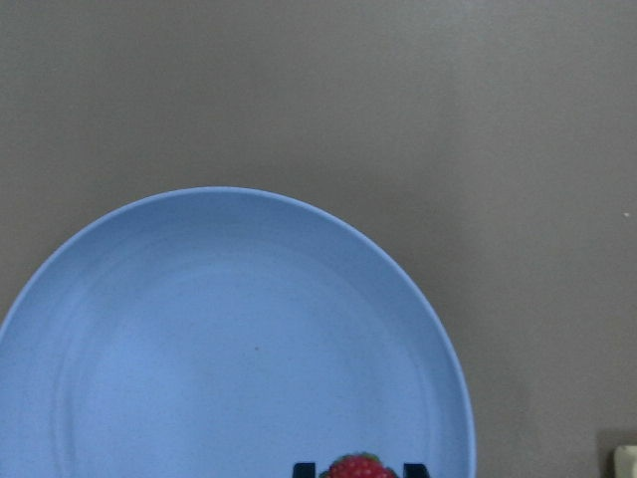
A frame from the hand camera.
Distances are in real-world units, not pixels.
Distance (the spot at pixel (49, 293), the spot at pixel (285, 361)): 116 millimetres
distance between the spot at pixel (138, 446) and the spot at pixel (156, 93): 180 millimetres
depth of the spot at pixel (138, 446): 225 millimetres
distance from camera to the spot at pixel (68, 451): 221 millimetres
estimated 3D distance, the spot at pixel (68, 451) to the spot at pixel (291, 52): 227 millimetres
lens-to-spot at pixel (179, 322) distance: 230 millimetres
